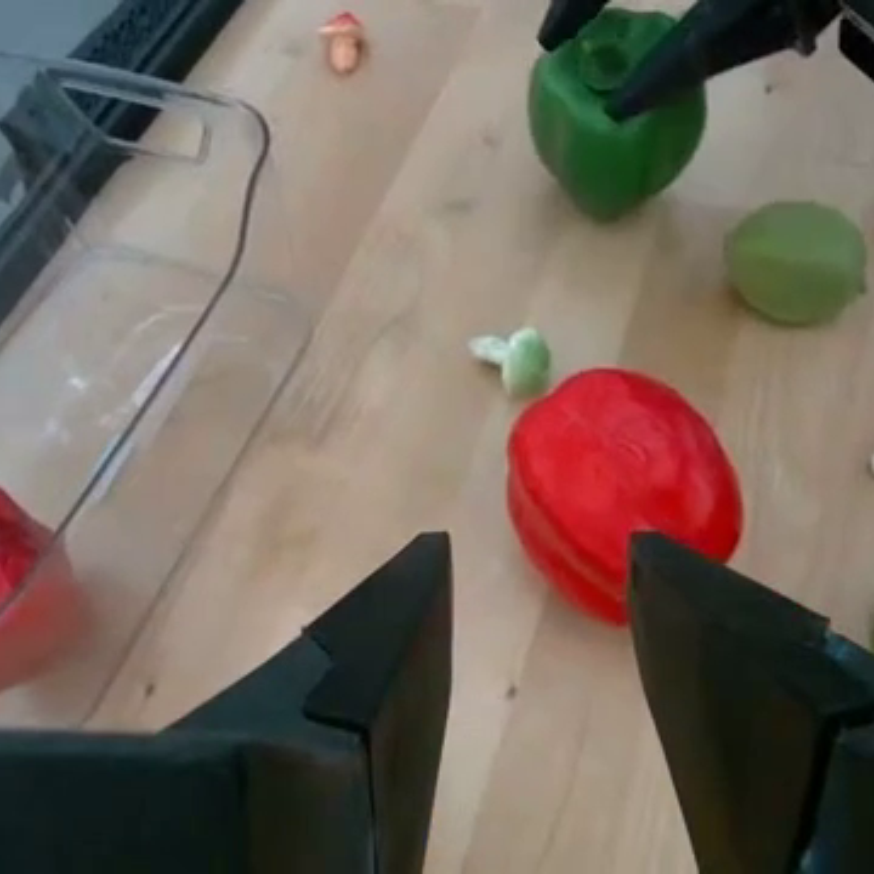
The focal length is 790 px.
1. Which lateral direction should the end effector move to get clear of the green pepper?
Left.
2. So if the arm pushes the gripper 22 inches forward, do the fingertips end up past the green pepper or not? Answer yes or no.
Yes.
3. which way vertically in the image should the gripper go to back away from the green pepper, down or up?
Down.
